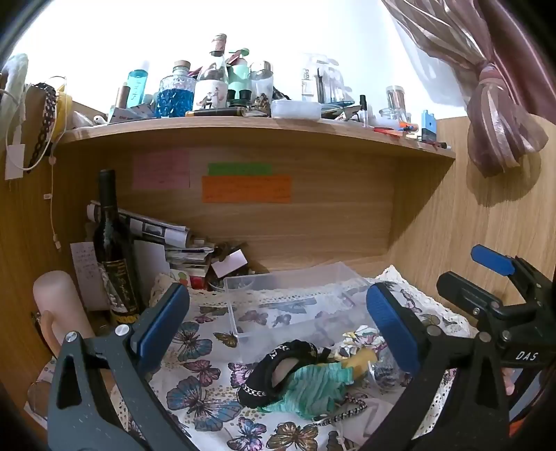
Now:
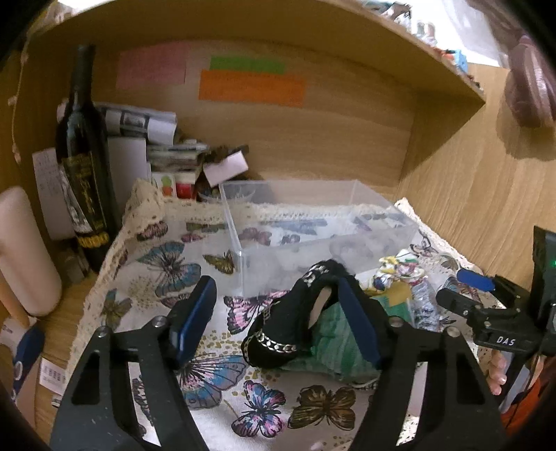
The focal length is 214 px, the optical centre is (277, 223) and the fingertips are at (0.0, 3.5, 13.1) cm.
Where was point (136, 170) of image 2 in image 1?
[158, 267]
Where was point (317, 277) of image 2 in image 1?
[279, 353]
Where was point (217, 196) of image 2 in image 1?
[223, 287]
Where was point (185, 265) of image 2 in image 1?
[200, 340]
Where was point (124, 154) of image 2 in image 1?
[148, 254]
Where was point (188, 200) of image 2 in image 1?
[200, 289]
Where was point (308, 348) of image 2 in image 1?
[278, 396]
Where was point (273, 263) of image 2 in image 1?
[267, 338]
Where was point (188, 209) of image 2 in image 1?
[201, 296]
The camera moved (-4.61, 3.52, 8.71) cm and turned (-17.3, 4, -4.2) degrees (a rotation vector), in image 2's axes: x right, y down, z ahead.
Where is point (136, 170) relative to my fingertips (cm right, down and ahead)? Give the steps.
In image 1: (158, 267)
Lens distortion: too large to triangulate
Depth by eye ≈ 25.0 cm
Right of the camera ≈ -20.3 cm
Down from the camera ≈ -7.7 cm
Offset = (right, down, depth) - fingertips = (-20.3, -7.7, 25.0) - (0.0, 3.5, 13.1) = (-20.3, -11.2, 11.9) cm
If I closed now, would that point be between the fingertips? no
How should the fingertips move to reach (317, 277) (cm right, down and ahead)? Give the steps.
In image 1: (279, 353)
Lens distortion: significant, but it mostly cancels in the depth
Corrected for the turn = (279, 353) rotated by (17.3, -4, 4.2) degrees = (258, 276)
Disparity in x = 258 - 317 = -59 px
Pixels from centre = 258 - 277 = -19 px
Depth = (focal length × move right - pixels from centre × move ahead) / disparity = (214 × (-4.61) - (-19) × 8.71) / (-59) = (-986.54 - (-165.49)) / (-59) = -821.05 / (-59) = 13.9 cm
Right of the camera = (x - centre x) × depth / focal length = (317 - 277) × 13.9 / 214 = 2.6 cm
Down from the camera = (y - centre y) × depth / focal length = (277 - 223) × 13.9 / 214 = 3.5 cm
Offset = (right, down, depth) - fingertips = (2.6, 3.5, 13.9) - (0.0, 3.5, 13.1) = (2.6, 0.0, 0.8) cm
If I closed now, would that point be between the fingertips? maybe
